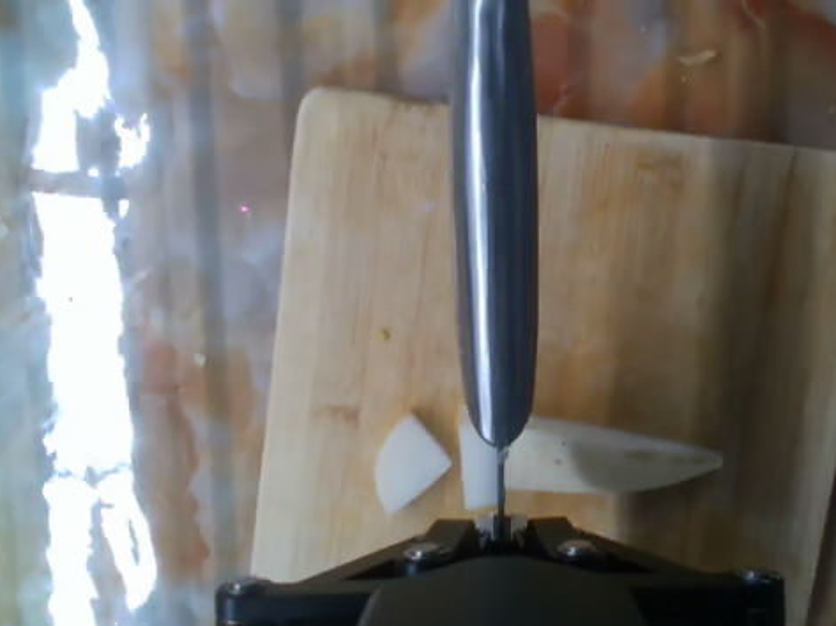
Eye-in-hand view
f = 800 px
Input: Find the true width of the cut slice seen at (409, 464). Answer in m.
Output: 0.031 m.
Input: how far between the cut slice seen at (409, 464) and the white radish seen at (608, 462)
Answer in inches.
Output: 3.2 in.
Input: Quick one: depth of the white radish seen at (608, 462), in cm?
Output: 31.4 cm.
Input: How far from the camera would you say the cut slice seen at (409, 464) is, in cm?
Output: 32.8 cm.
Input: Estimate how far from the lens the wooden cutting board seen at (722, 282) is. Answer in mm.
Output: 319 mm.
